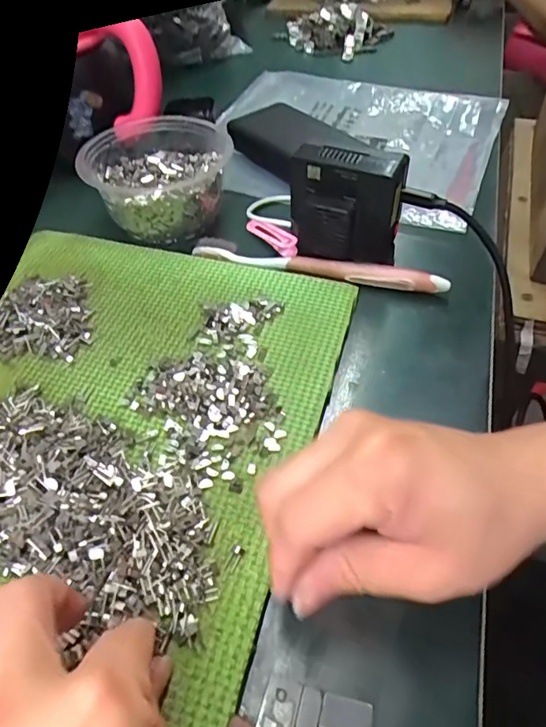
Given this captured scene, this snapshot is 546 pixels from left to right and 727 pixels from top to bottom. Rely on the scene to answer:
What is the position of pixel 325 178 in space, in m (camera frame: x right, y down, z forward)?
(0.037, -0.129, 0.359)

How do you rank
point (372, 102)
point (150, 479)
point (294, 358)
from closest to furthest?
point (150, 479) < point (294, 358) < point (372, 102)

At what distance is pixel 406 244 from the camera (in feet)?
1.347

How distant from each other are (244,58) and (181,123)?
361mm

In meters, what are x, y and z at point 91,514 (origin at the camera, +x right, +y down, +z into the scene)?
(-0.082, 0.069, 0.234)

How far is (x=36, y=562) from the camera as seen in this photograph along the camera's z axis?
22.3cm

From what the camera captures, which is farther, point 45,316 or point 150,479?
point 45,316

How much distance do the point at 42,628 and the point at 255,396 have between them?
6.39 inches

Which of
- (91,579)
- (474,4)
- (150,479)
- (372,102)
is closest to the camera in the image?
(91,579)

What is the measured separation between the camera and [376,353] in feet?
1.089

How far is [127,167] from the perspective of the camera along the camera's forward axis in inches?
16.88

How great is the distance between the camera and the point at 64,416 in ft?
0.919

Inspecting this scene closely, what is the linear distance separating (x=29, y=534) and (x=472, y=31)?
93.5cm

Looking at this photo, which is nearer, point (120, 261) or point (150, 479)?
point (150, 479)

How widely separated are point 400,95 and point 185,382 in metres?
0.449

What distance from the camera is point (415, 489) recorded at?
16.9 cm

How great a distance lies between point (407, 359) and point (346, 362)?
3.9 cm

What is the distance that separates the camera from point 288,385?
30.4 cm

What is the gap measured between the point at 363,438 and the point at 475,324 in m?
0.195

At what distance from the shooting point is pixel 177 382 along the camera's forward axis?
0.297 meters

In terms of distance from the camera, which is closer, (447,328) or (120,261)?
(447,328)

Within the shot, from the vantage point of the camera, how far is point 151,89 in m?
0.440

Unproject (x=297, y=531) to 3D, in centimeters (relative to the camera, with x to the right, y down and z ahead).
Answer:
(0.8, 5.8, 17.7)
